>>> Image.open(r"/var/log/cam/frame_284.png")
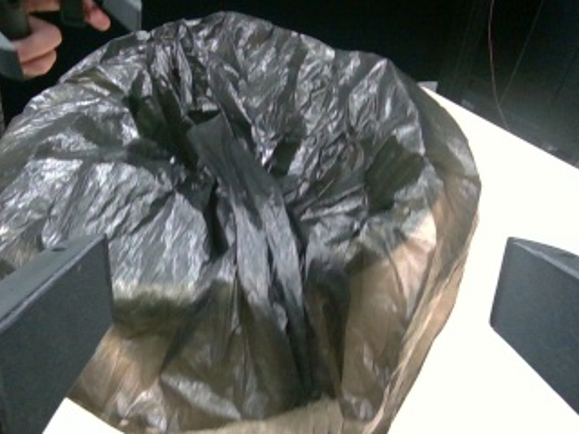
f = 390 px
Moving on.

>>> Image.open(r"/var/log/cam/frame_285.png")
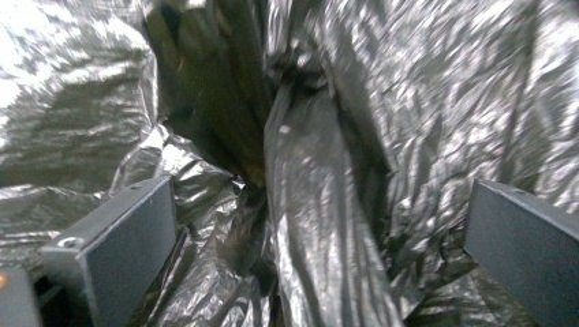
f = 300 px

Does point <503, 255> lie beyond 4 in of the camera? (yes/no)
no
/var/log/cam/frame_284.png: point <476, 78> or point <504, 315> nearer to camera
point <504, 315>
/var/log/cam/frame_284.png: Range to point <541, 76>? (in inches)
approximately 59.7 in
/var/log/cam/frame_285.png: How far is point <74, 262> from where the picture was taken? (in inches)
approximately 2.0 in
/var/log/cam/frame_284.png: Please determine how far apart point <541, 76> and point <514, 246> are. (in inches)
approximately 69.2 in
